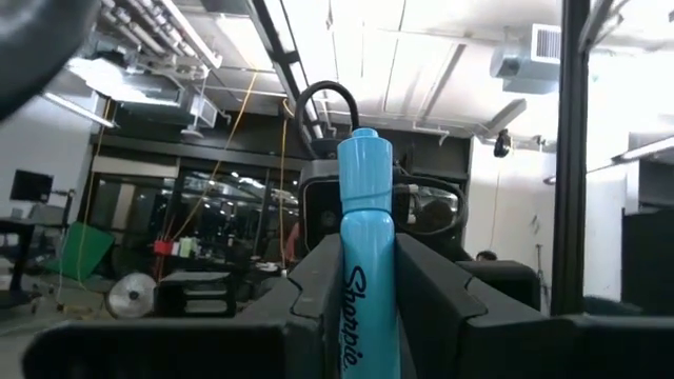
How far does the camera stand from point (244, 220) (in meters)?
4.869

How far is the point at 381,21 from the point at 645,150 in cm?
249.4

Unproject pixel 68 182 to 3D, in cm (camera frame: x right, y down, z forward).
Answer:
(-357.1, -13.2, 445.7)

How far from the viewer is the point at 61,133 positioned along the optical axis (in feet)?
14.135

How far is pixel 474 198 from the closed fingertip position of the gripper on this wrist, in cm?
492.5

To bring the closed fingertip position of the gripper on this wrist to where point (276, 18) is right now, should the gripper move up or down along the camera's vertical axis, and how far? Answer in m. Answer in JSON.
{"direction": "up", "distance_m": 1.169}

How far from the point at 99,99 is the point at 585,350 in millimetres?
5880

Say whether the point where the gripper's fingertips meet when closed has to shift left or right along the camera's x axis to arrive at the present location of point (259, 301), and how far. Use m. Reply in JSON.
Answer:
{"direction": "left", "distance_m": 0.025}

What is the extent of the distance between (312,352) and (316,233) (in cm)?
14.1

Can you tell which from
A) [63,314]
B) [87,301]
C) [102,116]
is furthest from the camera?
[102,116]

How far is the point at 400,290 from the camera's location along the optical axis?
0.094 metres

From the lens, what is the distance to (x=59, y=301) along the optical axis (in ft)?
12.958

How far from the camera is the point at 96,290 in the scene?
4.496 meters

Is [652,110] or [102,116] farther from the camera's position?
[102,116]

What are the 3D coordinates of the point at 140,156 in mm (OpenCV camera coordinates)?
(-2981, -545, 5084)

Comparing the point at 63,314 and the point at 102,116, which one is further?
the point at 102,116

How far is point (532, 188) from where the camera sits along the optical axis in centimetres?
456.3

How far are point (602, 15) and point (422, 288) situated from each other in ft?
2.184

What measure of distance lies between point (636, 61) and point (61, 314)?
6.022 metres

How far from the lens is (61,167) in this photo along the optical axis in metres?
4.340

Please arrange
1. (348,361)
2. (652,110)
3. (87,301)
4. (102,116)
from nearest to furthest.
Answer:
(348,361) → (652,110) → (87,301) → (102,116)

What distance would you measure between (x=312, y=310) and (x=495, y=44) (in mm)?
3467

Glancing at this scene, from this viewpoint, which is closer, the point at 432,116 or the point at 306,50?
the point at 306,50

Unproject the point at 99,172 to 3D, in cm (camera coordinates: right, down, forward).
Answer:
(-356.5, -30.5, 502.5)

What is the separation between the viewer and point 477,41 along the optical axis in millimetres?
2928

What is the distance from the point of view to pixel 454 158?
4909 millimetres

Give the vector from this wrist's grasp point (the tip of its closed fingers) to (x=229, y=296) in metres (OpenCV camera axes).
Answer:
(-0.067, 0.034, 0.066)
